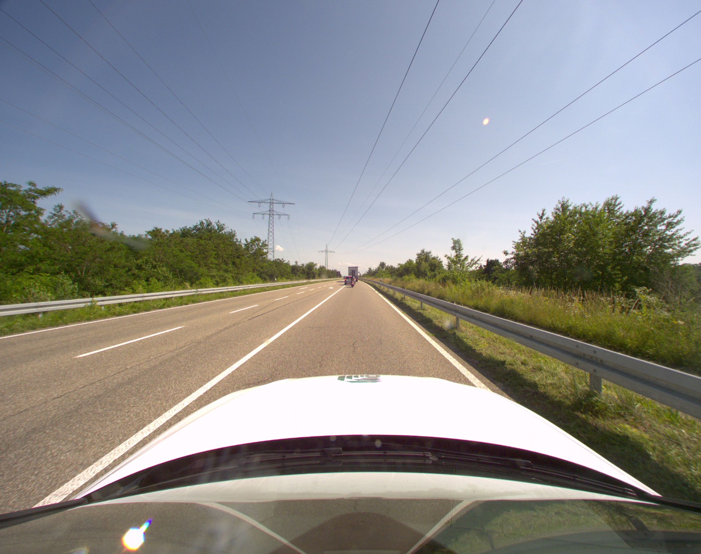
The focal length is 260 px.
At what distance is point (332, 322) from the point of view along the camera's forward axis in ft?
28.2

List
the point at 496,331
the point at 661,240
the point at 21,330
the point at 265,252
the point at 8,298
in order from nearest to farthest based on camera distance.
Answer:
the point at 496,331
the point at 21,330
the point at 8,298
the point at 661,240
the point at 265,252

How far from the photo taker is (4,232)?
14409 millimetres

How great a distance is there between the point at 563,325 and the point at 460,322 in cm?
264

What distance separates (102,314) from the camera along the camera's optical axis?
9.97 meters

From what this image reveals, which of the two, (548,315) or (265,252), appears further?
(265,252)

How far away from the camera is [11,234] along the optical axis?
1428 cm

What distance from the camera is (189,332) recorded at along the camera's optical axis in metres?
7.18

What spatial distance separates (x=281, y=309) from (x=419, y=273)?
31540 mm

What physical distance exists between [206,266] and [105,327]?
2780 cm

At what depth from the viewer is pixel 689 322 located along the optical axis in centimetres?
541

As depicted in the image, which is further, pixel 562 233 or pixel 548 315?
pixel 562 233

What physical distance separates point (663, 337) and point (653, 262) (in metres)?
18.7

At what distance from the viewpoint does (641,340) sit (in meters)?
5.60

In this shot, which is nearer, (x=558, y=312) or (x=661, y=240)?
(x=558, y=312)

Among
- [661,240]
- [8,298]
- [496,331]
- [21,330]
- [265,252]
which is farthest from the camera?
[265,252]

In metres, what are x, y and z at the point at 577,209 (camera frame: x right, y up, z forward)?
(18.75, 5.52, 22.11)

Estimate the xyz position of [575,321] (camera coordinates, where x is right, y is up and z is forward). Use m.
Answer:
(6.13, -1.27, 7.32)

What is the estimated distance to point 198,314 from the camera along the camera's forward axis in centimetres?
1073

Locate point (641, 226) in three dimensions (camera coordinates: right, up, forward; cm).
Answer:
(1949, 327, 1787)

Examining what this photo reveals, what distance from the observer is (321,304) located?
13.6 meters

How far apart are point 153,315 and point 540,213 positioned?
2888 cm

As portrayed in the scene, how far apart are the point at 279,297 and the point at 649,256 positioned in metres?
25.0
